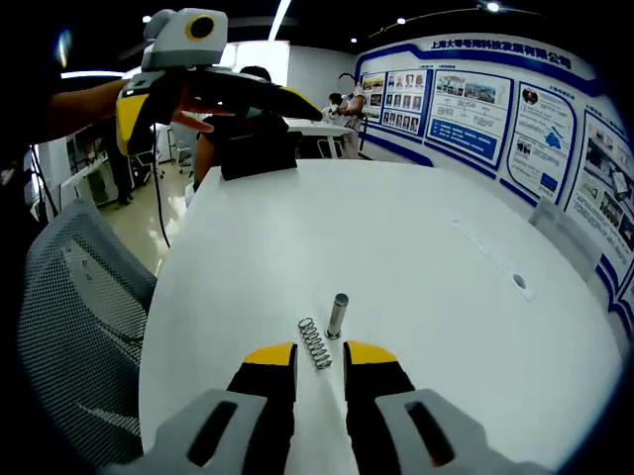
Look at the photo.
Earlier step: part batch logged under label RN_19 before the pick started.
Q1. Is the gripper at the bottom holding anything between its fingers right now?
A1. No, it's empty

Q2. Please verify whether the lens is less than 10 cm from the pin at (x=337, y=315).
A2. No.

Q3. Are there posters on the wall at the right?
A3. Yes, several

Q4. Is distance camera to the spring at (x=314, y=342) smaller than 30 cm?
A4. Yes.

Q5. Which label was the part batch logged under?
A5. The part batch was logged under RN_19.

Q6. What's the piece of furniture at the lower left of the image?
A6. A grey mesh chair

